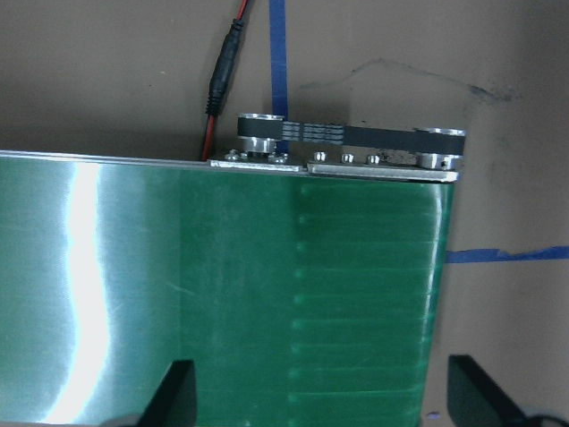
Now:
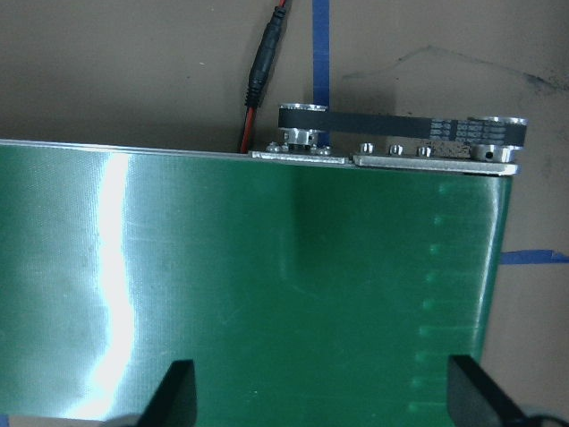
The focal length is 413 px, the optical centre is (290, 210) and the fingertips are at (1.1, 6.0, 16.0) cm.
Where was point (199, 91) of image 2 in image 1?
[160, 99]
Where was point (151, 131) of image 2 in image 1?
[113, 138]
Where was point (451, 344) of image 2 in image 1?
[402, 338]
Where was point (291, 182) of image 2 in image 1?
[248, 190]
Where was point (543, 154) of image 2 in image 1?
[487, 160]
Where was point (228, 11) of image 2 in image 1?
[188, 22]
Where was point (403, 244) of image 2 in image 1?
[355, 247]
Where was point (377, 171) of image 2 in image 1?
[329, 179]
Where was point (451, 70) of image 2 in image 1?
[401, 81]
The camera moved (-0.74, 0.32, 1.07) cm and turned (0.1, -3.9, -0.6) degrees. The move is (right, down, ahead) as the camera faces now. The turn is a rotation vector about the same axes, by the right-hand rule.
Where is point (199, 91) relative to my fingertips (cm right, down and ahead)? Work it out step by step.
Match in image 1: (160, 99)
Lens distortion: small, but the parallax is too slight for a reliable depth
Depth: about 26.0 cm
Right of the camera = (x - centre x) * depth / focal length = (199 - 290) * 26.0 / 413 = -5.7 cm
Down from the camera = (y - centre y) * depth / focal length = (91 - 210) * 26.0 / 413 = -7.5 cm
Offset = (right, down, depth) - fingertips = (-5.7, -7.5, 26.0) - (1.1, 6.0, 16.0) = (-6.8, -13.5, 10.0) cm
Would closing now pinch that exact spot? no
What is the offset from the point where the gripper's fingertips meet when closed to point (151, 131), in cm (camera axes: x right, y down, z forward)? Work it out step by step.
Match in image 1: (113, 138)
Lens distortion: small
Without the rotation = (113, 138) rotated by (-0.1, 3.9, 0.6) degrees = (146, 139)
Parallax in y = 139 - 131 = 8 px, too small to triangulate
Depth: about 26.6 cm
Right of the camera = (x - centre x) * depth / focal length = (151 - 290) * 26.6 / 413 = -9.0 cm
Down from the camera = (y - centre y) * depth / focal length = (131 - 210) * 26.6 / 413 = -5.1 cm
Offset = (right, down, depth) - fingertips = (-9.0, -5.1, 26.6) - (1.1, 6.0, 16.0) = (-10.1, -11.1, 10.6) cm
Would closing now pinch that exact spot? no
